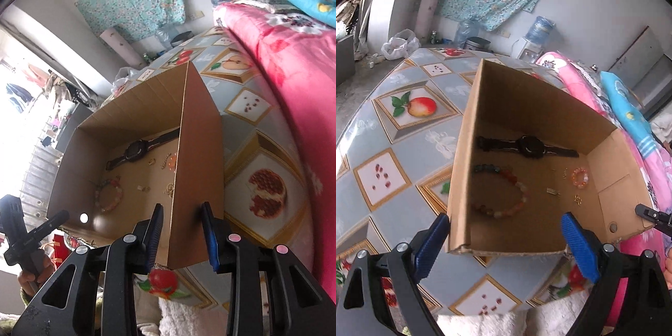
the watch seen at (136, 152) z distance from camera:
300 mm
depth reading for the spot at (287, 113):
207 mm
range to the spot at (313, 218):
144 mm
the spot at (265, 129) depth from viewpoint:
192 mm
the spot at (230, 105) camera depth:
240 mm
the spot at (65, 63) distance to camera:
1282 mm
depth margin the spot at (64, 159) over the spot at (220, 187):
105 mm
